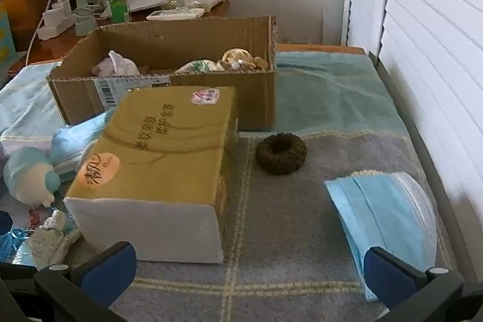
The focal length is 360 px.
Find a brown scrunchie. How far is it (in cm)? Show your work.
Position in the image: (282, 153)
Opposite edges: (255, 154), (306, 154)
Size in the image = 306 - 255 = 51 px
Real size ≈ 4.2 cm
Depth = focal length * real size / size in the image = 360 * 4.2 / 51 = 29.6 cm
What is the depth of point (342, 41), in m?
0.949
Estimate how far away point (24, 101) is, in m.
0.421
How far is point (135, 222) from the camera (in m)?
0.204
